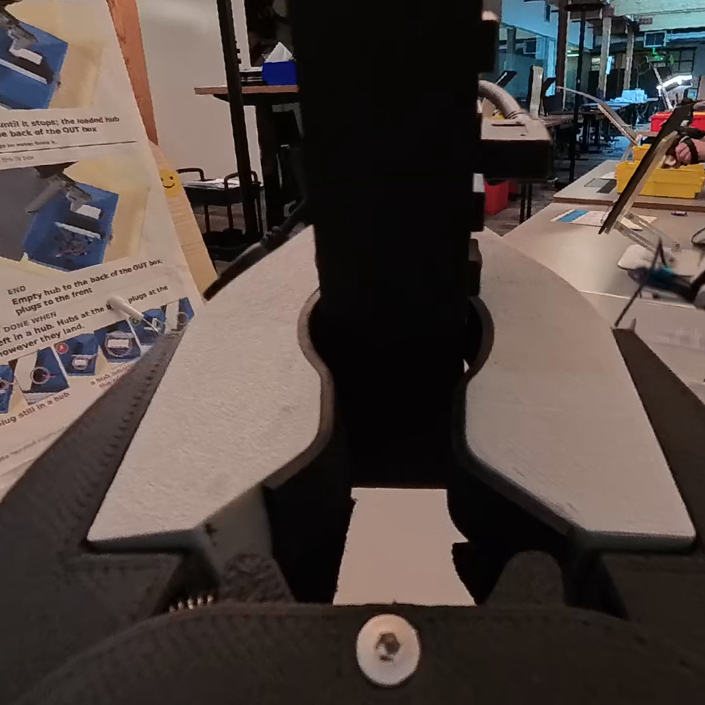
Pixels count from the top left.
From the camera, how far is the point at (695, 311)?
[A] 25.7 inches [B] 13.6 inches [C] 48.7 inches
[A]
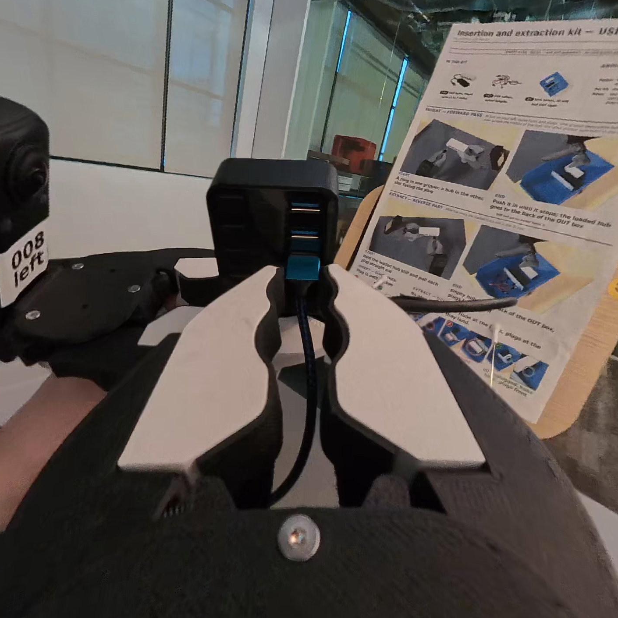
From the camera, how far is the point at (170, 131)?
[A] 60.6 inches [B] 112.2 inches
[B]
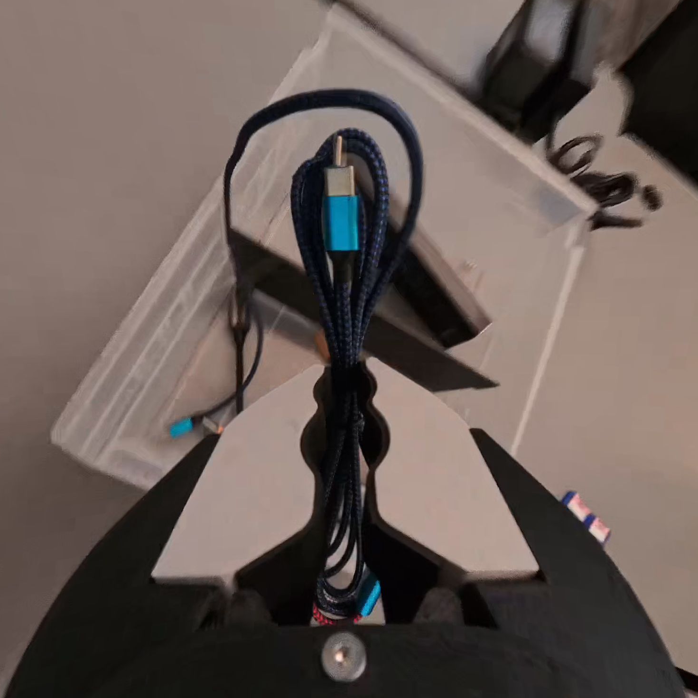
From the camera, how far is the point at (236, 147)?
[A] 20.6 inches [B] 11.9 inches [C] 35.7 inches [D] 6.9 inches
[D]
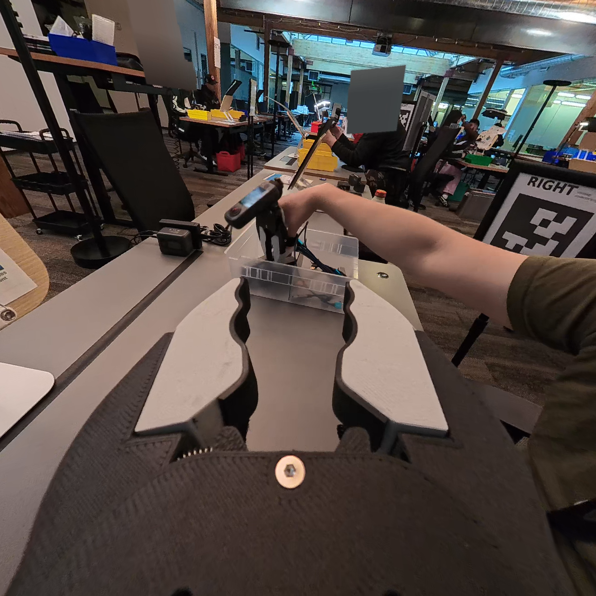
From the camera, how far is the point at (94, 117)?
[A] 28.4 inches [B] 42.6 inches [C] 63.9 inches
[A]
